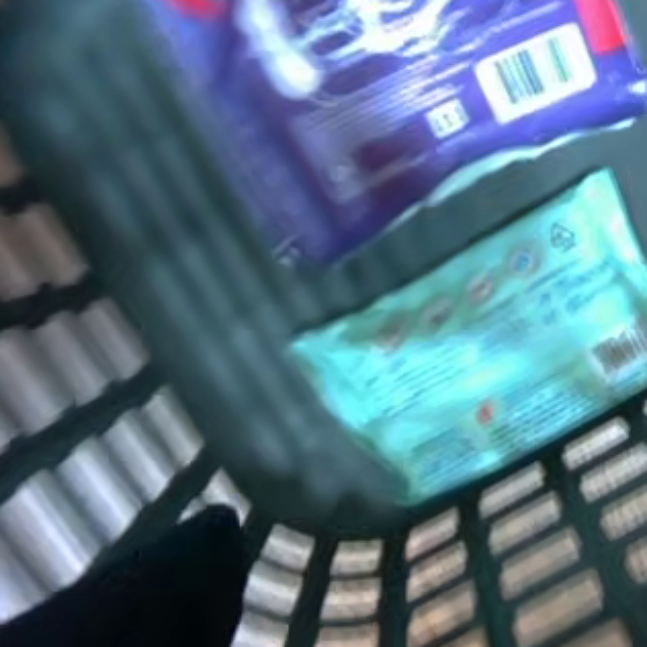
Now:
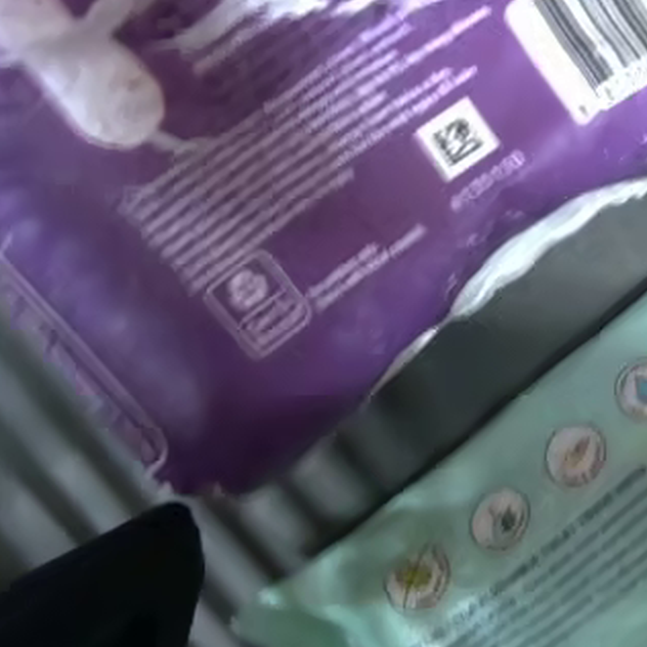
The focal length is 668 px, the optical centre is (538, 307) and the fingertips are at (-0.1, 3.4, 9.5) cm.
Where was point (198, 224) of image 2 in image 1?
[322, 138]
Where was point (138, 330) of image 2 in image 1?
[286, 181]
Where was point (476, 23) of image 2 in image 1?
[460, 69]
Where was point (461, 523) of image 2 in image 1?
[413, 317]
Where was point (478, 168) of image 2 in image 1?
[452, 134]
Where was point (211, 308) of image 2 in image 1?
[319, 178]
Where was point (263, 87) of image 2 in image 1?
[361, 82]
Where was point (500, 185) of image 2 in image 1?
[461, 143]
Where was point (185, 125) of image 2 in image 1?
[323, 94]
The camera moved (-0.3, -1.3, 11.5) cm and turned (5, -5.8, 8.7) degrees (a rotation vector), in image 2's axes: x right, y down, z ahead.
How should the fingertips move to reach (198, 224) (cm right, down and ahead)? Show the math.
Match in image 1: (322, 138)
Lens distortion: small
With the camera's turn undone = (322, 138) rotated by (-5, 5.8, -8.7) degrees = (380, 230)
Parallax in x = 380 - 198 = 182 px
Pixels from centre = 380 - 538 = -158 px
Depth = (focal length * move right - pixels from centre * move ahead) / parallax = (668 * (-0.3) - (-158) * 11.5) / 182 = (-200.4 - (-1817)) / 182 = 1616.6 / 182 = 8.9 cm
Right of the camera = (x - centre x) * depth / focal length = (198 - 538) * 8.9 / 668 = -4.5 cm
Down from the camera = (y - centre y) * depth / focal length = (224 - 307) * 8.9 / 668 = -1.1 cm
From the fingertips = (right, down, depth) - fingertips = (-4.5, -1.1, 8.9) - (-0.1, 3.4, 9.5) = (-4.4, -4.5, -0.6) cm
Between the fingers? no
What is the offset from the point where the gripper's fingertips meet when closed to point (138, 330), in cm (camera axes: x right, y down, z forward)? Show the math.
Match in image 1: (286, 181)
Lens distortion: small
With the camera's turn undone = (286, 181) rotated by (-5, 5.8, -8.7) degrees = (352, 276)
Parallax in x = 352 - 138 = 214 px
Pixels from centre = 352 - 538 = -186 px
Depth = (focal length * move right - pixels from centre * move ahead) / parallax = (668 * (-0.3) - (-186) * 11.5) / 214 = (-200.4 - (-2139)) / 214 = 1938.6 / 214 = 9.1 cm
Right of the camera = (x - centre x) * depth / focal length = (138 - 538) * 9.1 / 668 = -5.4 cm
Down from the camera = (y - centre y) * depth / focal length = (330 - 307) * 9.1 / 668 = 0.3 cm
From the fingertips = (right, down, depth) - fingertips = (-5.4, 0.3, 9.1) - (-0.1, 3.4, 9.5) = (-5.3, -3.1, -0.4) cm
Between the fingers? no
